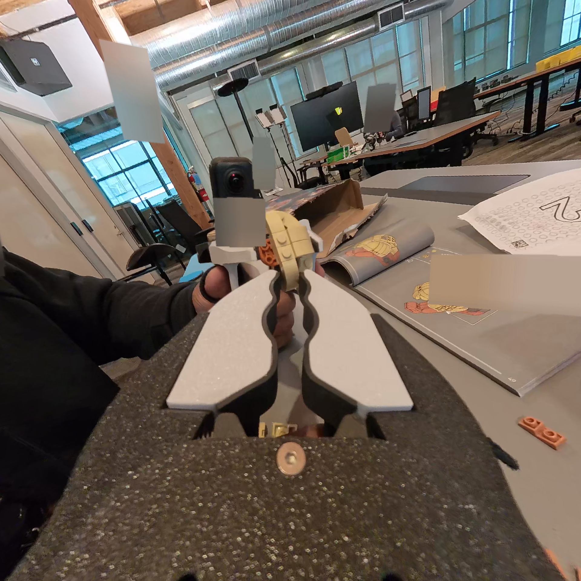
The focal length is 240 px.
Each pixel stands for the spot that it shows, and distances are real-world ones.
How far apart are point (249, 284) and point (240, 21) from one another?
5.359 metres

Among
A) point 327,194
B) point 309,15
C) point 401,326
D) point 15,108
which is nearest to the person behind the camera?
point 401,326

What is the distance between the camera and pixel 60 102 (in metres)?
3.255

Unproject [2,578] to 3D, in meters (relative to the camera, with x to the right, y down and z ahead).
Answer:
(-0.171, 0.171, 0.145)

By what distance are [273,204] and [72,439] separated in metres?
0.597

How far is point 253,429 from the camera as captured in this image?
18.5 cm

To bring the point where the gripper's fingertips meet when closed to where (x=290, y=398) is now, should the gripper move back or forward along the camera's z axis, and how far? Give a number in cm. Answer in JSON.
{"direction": "forward", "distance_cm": 6.7}

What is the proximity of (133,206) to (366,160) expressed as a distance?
257.6 centimetres

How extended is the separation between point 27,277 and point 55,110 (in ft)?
15.726

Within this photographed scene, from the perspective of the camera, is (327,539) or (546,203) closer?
(327,539)

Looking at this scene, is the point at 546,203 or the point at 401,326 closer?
the point at 401,326

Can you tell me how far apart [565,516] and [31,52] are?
16.539ft

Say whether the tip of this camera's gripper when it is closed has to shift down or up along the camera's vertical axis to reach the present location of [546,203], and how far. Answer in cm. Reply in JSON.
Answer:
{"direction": "up", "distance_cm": 9.3}

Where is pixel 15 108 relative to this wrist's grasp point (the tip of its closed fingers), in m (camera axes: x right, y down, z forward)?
(-2.878, -1.895, 2.411)

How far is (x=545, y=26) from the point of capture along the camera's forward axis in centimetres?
478.1

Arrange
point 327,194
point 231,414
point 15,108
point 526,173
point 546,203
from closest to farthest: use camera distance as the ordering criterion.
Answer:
1. point 231,414
2. point 546,203
3. point 526,173
4. point 327,194
5. point 15,108

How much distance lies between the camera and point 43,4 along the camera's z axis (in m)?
2.741

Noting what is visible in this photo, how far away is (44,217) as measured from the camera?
8.003 ft

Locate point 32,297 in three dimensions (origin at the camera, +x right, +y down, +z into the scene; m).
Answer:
(-0.302, 0.008, 0.285)

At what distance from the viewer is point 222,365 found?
73mm

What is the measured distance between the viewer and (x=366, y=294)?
28.7 cm

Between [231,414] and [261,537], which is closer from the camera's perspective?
[261,537]

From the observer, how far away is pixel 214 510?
0.140 ft

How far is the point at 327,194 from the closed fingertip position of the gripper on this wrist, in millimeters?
526

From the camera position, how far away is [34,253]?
2150mm

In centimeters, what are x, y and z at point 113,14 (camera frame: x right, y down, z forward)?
(-221.8, -346.8, 306.2)

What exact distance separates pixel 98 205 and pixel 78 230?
1075mm
